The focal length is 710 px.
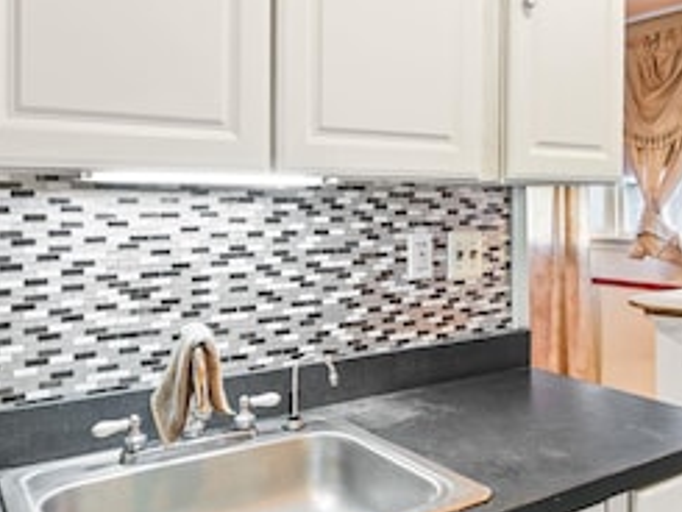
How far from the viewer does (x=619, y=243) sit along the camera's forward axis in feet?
14.5

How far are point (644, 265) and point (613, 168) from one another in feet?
9.59

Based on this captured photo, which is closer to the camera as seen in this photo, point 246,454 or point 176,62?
point 176,62

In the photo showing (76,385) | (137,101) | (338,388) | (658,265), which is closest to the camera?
(137,101)

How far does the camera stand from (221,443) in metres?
1.33

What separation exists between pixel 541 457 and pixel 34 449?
0.84 m

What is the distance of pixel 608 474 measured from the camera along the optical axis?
3.73 feet

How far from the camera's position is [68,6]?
966 millimetres

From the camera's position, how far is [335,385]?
1520 millimetres

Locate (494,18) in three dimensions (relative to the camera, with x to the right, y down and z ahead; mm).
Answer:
(304, -471, 1350)

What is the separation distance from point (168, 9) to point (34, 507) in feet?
2.42

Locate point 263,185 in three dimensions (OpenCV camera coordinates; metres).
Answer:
(-0.15, -0.15, 1.42)

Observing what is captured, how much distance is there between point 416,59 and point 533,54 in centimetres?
29

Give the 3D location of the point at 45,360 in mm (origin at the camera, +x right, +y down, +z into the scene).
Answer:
(-492, 170, 1266)

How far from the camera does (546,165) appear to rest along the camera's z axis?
144 cm

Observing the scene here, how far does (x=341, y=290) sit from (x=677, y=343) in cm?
131

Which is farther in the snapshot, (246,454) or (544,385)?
(544,385)

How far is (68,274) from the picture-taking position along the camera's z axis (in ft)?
4.19

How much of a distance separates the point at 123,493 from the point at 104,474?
0.16 ft

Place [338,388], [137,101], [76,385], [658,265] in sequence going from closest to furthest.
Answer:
[137,101] → [76,385] → [338,388] → [658,265]

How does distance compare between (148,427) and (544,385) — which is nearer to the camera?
(148,427)

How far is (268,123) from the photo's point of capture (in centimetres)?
113

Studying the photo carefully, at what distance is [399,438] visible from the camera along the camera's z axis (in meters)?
1.33
